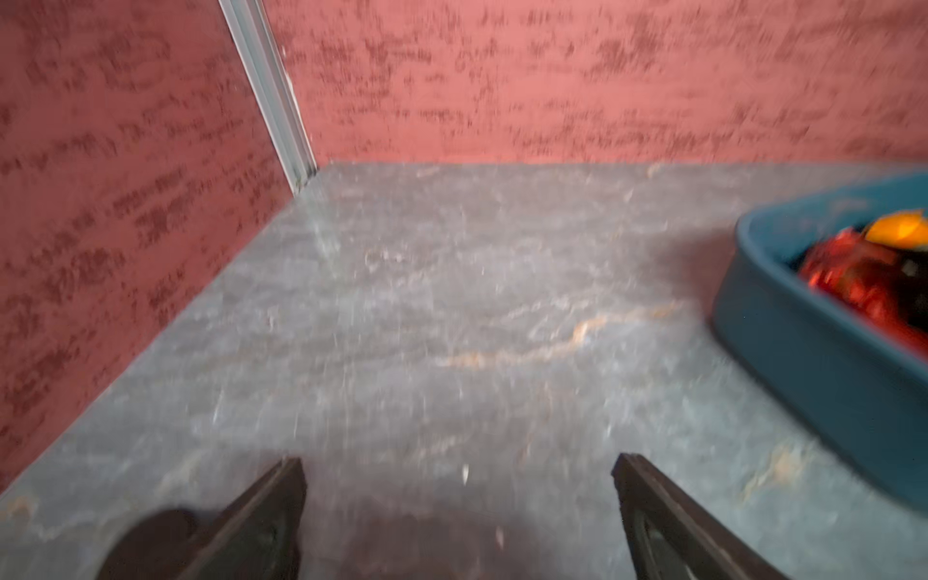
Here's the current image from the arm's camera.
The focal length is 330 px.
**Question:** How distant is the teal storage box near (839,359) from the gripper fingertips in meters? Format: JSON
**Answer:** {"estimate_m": 0.173}

